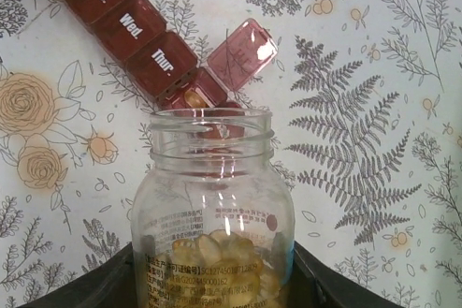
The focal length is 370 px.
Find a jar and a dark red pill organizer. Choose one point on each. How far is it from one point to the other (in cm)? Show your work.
Jar: pixel (213, 210), depth ≈ 10.1 cm
Dark red pill organizer: pixel (159, 62), depth ≈ 22.1 cm
Gap in the image plane ≈ 9.2 cm
Depth gap = 22.1 - 10.1 = 12.0 cm
Total distance = √(gap in the image plane² + depth gap²) = √(9.2² + 12.0²) = 15.1 cm
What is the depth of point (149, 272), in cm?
10.7
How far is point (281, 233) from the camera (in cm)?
10.8
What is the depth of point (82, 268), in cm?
23.0
